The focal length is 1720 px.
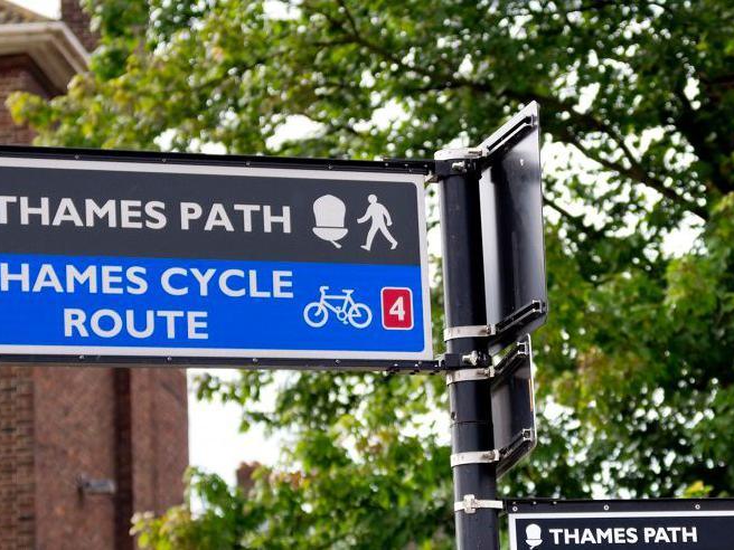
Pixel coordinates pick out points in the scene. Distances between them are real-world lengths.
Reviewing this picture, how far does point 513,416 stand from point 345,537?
937 cm

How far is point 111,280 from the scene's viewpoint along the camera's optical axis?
4021 millimetres

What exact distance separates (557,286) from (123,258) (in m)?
8.65

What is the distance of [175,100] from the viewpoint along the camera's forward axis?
1385cm

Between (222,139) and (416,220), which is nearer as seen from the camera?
(416,220)

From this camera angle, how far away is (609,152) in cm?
1460

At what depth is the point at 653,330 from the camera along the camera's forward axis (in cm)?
1192

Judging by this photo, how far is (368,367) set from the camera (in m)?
4.08

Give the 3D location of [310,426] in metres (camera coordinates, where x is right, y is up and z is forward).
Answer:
(-0.49, -1.31, 14.91)

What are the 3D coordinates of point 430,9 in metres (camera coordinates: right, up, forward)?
(0.50, 2.10, 13.59)

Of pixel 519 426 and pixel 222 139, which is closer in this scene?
pixel 519 426

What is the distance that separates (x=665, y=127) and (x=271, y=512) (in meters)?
4.58

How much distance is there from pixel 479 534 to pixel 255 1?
10.8 meters

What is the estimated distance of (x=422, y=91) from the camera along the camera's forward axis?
559 inches

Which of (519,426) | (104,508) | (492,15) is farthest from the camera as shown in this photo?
(104,508)

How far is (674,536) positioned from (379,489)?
28.9 ft

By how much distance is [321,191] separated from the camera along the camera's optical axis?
4237 mm

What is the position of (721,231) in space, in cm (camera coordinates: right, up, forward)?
(248, 30, 1213)

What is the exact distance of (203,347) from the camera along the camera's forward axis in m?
4.02

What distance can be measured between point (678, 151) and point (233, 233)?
10.7m

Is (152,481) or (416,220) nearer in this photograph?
(416,220)

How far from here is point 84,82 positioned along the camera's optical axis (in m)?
14.6

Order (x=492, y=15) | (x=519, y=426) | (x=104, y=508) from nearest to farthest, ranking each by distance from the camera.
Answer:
(x=519, y=426) < (x=492, y=15) < (x=104, y=508)
